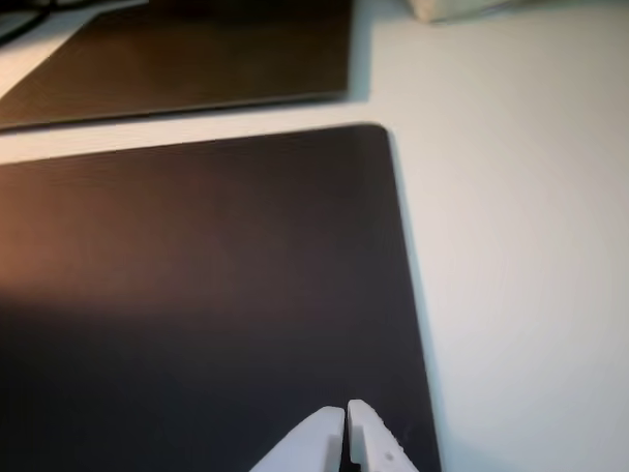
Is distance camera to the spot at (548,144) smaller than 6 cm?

No

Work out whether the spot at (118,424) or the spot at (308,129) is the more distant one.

The spot at (308,129)

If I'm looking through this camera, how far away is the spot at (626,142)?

13.7 cm

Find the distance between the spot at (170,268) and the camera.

12.7 cm

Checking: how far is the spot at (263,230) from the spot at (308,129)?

6.0 cm

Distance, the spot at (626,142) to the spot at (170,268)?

18.5 cm

